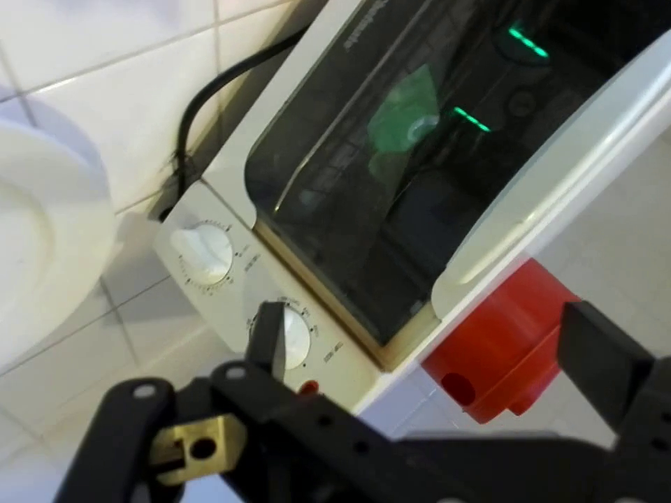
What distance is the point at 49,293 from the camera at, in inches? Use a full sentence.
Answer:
The range from the camera to the point at 49,293 is 12.8in.
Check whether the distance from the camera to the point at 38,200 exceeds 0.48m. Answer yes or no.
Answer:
No
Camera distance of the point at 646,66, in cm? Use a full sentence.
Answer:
The distance between the lens and the point at 646,66 is 23.6cm.
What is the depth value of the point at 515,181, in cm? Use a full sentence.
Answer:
The z-distance from the camera to the point at 515,181 is 26.5cm.
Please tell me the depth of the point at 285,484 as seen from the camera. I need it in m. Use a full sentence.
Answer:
From the lens, the point at 285,484 is about 0.098m away.
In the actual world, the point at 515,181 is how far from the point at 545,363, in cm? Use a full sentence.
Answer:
In the real scene, the point at 515,181 and the point at 545,363 are separated by 14.0cm, point to point.
